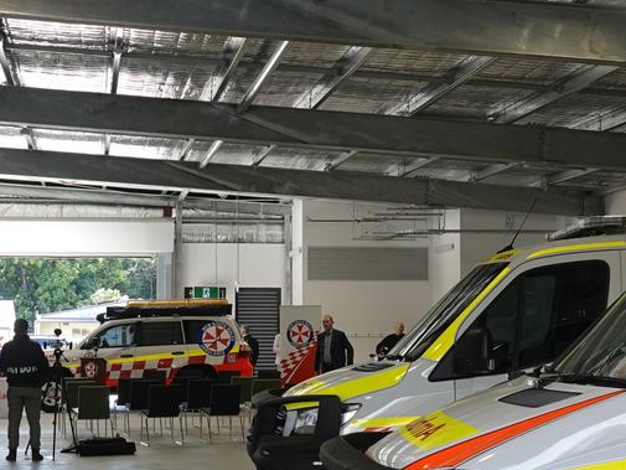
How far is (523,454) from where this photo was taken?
410 cm

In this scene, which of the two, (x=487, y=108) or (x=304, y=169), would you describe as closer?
(x=487, y=108)

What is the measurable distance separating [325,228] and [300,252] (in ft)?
2.52

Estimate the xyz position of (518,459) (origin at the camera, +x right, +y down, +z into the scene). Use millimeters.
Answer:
(646, 710, 4088)

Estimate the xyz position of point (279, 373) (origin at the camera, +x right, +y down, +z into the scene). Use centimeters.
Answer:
(-56, 228, 2073)

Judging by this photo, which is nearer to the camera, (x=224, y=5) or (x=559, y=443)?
(x=559, y=443)

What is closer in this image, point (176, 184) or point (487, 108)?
point (487, 108)

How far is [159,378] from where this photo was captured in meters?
20.8

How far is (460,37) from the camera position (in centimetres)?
1078

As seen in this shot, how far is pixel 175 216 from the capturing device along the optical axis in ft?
94.3

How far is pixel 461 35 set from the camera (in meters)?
10.8

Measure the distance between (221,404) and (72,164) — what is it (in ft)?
23.6

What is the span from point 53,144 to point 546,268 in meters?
14.4

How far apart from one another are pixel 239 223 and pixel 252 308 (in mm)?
1999

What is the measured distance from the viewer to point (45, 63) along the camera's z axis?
14.4 m

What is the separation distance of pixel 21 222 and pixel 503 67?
16351 millimetres

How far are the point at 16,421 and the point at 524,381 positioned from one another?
9.01 metres

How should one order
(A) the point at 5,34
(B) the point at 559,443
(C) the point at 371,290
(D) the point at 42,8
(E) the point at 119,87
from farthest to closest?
(C) the point at 371,290
(E) the point at 119,87
(A) the point at 5,34
(D) the point at 42,8
(B) the point at 559,443

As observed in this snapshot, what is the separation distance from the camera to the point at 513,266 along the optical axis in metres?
8.05

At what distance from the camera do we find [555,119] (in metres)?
17.0

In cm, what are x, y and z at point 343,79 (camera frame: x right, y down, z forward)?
(35, -179, 1460)

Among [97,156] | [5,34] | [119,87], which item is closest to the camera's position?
[5,34]

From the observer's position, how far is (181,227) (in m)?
28.8
